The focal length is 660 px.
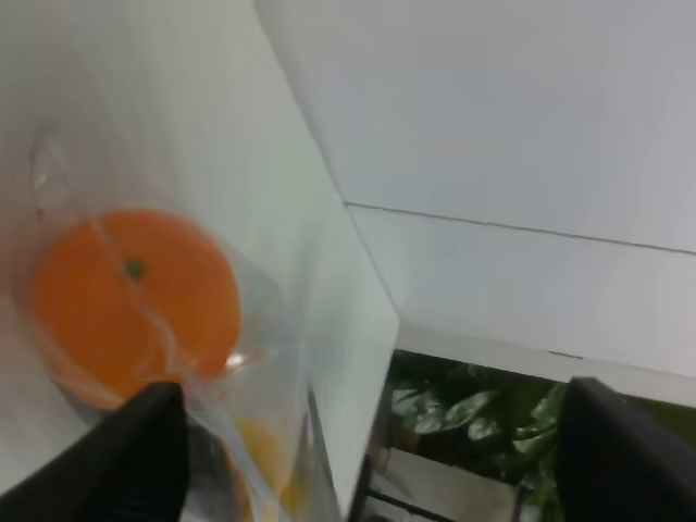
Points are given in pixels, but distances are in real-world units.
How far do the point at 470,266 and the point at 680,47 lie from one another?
360 mm

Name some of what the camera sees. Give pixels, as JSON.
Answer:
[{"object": "orange fruit", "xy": [131, 303]}]

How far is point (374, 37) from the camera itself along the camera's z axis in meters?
0.365

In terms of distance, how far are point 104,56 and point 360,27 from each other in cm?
18.6

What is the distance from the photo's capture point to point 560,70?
1.197 feet

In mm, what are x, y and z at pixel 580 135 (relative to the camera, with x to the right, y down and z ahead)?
(143, -82, 420)

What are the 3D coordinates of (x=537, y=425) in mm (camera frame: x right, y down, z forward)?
(396, 347, 1430)

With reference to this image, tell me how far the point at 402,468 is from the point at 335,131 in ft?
5.929

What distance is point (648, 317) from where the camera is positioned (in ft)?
2.360

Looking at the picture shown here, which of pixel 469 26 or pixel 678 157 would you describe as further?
pixel 678 157

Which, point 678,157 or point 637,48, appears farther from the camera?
point 678,157

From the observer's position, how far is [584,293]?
0.684 metres

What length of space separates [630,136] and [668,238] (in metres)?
0.158

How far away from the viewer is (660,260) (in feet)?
1.880

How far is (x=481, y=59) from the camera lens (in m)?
0.368

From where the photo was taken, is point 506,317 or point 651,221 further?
point 506,317

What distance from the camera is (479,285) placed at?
0.721m

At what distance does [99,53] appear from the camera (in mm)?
200
